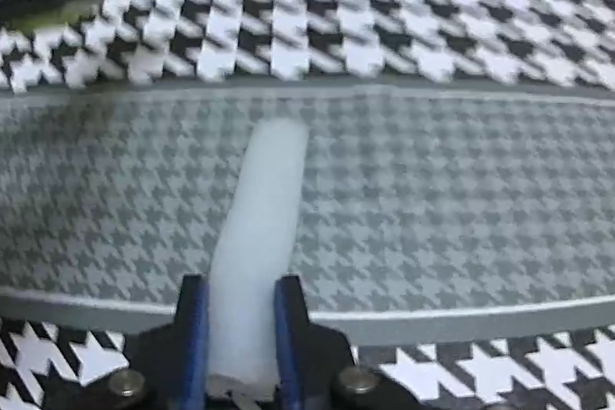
Does the white foam cylinder located at <258, 232> stretch wider than 0.01 meters?
=> Yes
distance camera the white foam cylinder located at <258, 232>
=> Approximately 0.148 meters
